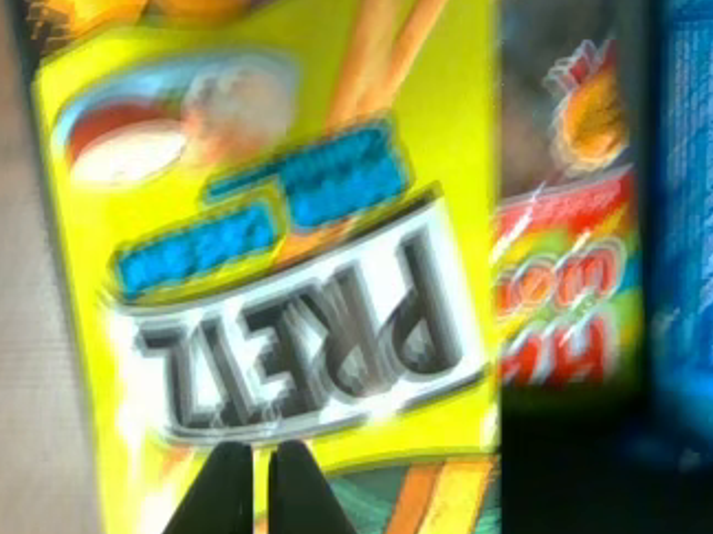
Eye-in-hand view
**Question:** distance from camera to the surface at (681, 372)? Give it in centimeters. Roughly is fine.
**Answer:** Approx. 21 cm.

**Question:** Quick one: the Pretz packet at pixel (273, 271) or the surface at (634, 519), which is farther out from the camera?
**Answer:** The surface at (634, 519).

**Question:** Which one is closer to the lens, the surface at (168, 412) or the surface at (652, 84), in this image?
**Answer:** The surface at (168, 412).

**Question:** If I'm looking through this camera, how far away is the surface at (619, 203)? Give it in centimeters. Roughly is fine.
**Answer:** Approx. 20 cm.

**Question:** Find the depth of the surface at (599, 359). Give it in centimeters. Roughly is fine.
**Answer:** Approx. 21 cm.

**Question:** What is the depth value of the surface at (461, 27)? Give it in centimeters. Roughly is fine.
**Answer:** Approx. 12 cm.

